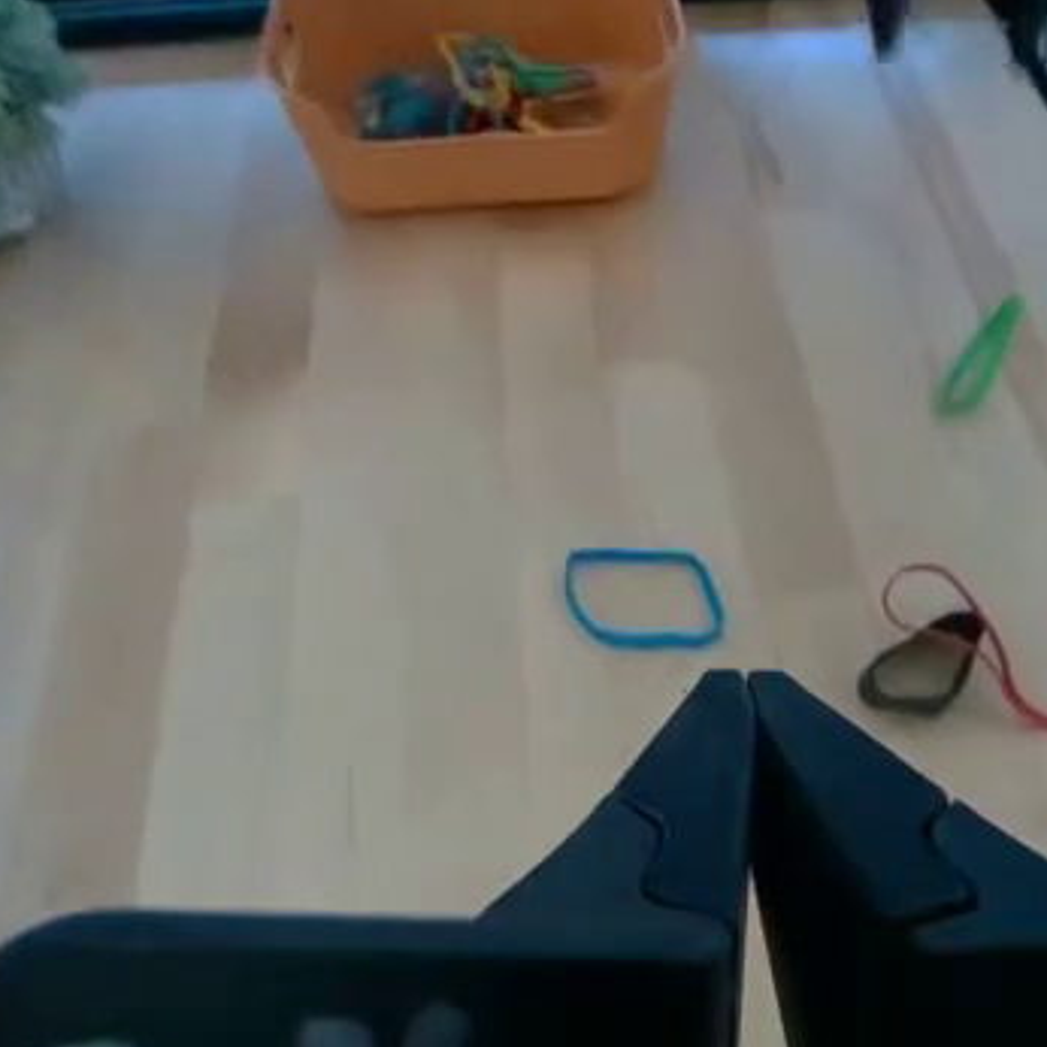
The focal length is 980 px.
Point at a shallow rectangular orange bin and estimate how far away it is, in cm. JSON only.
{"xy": [343, 34], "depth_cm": 55.1}
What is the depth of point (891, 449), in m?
0.438
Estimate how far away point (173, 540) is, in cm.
41.5
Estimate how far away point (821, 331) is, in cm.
47.7
